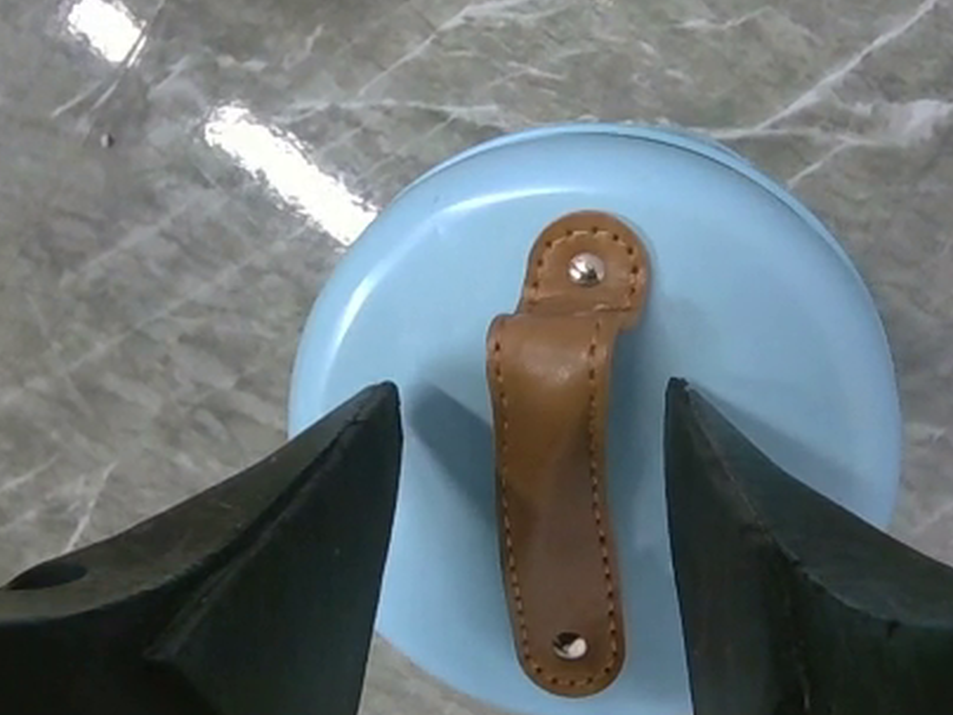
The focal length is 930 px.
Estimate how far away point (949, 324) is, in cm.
30.5
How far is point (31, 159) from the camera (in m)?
0.34
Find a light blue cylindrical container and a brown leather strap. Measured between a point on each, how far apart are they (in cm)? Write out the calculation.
Light blue cylindrical container: pixel (779, 345), depth ≈ 14.9 cm
Brown leather strap: pixel (560, 487), depth ≈ 14.3 cm
Difference across the image ≈ 4.1 cm
Depth difference = 14.9 - 14.3 = 0.6 cm
Total distance = √(difference across the image² + depth difference²) = √(4.1² + 0.6²) = 4.1 cm
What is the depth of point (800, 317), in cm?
14.9
